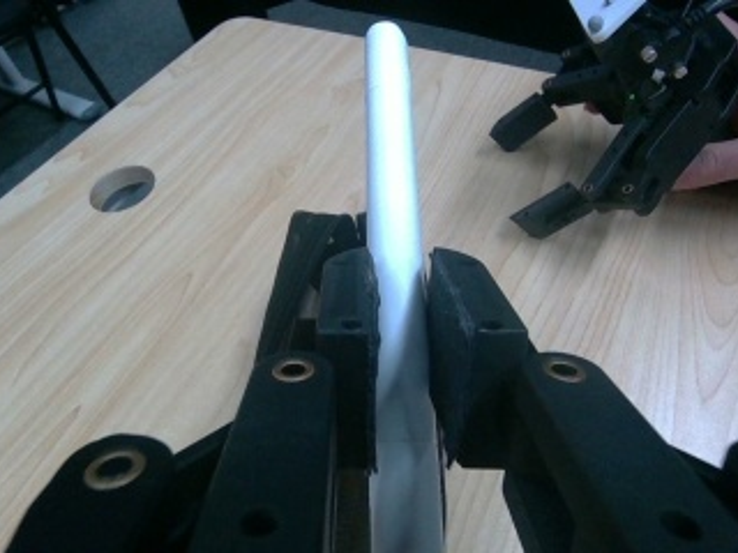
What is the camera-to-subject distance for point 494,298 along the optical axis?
8.6 centimetres

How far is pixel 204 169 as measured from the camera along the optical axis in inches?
14.62

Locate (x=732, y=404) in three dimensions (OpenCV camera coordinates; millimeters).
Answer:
(172, 61, 242)

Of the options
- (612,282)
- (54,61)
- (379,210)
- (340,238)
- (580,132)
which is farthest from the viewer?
(54,61)

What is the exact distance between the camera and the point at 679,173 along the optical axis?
0.26 meters

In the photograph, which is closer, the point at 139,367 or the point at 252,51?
the point at 139,367

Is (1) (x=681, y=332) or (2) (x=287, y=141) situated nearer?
(1) (x=681, y=332)

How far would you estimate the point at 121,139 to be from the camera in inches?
15.80

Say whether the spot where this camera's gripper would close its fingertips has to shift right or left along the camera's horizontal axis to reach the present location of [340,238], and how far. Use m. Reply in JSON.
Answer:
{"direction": "left", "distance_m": 0.020}

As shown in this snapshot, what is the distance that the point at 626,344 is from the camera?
0.26 meters

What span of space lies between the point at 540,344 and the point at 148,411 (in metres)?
0.21

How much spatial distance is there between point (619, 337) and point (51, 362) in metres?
0.31

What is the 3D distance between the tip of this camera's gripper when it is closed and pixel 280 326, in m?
0.10

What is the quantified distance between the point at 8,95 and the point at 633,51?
1.79 meters

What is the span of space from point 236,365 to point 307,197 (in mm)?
131

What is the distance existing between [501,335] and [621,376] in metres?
0.21

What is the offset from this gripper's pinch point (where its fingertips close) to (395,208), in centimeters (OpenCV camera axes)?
(0.0, -2.4, 0.5)

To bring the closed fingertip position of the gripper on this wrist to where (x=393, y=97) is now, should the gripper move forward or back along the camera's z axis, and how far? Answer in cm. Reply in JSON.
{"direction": "forward", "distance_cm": 2.9}

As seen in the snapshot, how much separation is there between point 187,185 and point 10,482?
213 millimetres

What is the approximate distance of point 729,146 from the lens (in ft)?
0.86

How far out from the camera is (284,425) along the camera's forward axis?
0.205 ft

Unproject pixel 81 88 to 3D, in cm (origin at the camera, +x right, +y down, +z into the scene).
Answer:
(-85.7, -56.1, 145.7)

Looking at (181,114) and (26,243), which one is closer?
(26,243)

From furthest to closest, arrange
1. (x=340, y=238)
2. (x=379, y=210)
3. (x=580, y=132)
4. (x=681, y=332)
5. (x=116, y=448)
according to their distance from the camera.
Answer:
1. (x=580, y=132)
2. (x=681, y=332)
3. (x=340, y=238)
4. (x=379, y=210)
5. (x=116, y=448)

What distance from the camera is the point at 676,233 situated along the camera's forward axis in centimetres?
30.4

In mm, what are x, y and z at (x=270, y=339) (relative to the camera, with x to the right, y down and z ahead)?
(-39, 25, 196)

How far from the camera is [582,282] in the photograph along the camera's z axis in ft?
0.95
